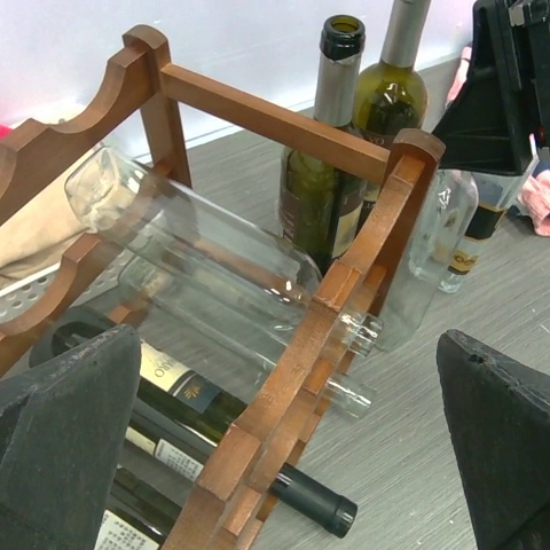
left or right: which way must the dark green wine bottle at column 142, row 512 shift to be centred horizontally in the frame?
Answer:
right
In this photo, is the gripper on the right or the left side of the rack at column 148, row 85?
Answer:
right
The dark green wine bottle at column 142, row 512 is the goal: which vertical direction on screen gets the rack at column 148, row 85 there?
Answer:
down
